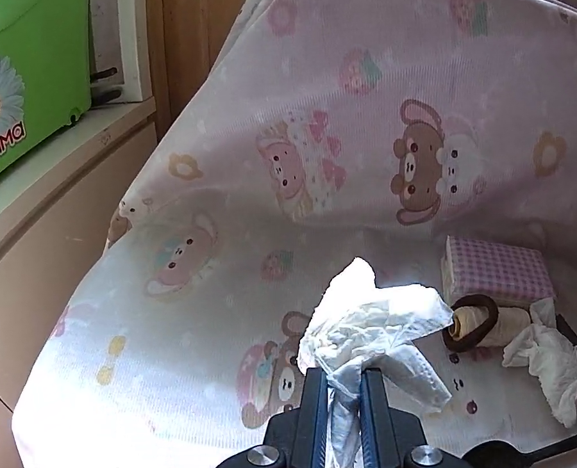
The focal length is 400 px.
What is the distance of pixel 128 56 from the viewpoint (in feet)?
1.612

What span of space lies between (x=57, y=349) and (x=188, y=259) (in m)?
0.114

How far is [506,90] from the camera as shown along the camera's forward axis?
0.715 feet

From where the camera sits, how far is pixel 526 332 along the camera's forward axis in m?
0.191

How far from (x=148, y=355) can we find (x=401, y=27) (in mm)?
248

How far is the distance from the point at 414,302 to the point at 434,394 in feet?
0.115

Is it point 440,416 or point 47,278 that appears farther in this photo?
point 47,278

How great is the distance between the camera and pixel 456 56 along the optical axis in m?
0.215

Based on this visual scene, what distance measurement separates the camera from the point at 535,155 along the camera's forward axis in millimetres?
230

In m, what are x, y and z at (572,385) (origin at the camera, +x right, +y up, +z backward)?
(0.153, -0.080, -0.161)

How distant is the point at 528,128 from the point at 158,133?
534 mm

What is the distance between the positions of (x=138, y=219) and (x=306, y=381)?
261 mm

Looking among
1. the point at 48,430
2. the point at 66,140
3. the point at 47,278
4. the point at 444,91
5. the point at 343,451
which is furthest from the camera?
the point at 66,140

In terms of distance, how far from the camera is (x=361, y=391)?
10.5cm

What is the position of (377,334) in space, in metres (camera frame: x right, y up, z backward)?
(0.028, -0.032, -0.119)

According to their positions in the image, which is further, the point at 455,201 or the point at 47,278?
the point at 47,278

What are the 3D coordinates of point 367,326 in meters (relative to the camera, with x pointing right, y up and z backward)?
(0.025, -0.029, -0.121)

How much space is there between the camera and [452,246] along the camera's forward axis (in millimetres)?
246

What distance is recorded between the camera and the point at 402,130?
261mm

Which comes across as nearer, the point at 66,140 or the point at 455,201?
the point at 455,201

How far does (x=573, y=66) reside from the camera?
0.192 meters

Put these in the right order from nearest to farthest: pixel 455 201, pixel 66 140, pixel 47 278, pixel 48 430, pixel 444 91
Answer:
pixel 48 430 → pixel 444 91 → pixel 455 201 → pixel 47 278 → pixel 66 140

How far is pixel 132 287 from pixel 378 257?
0.572ft
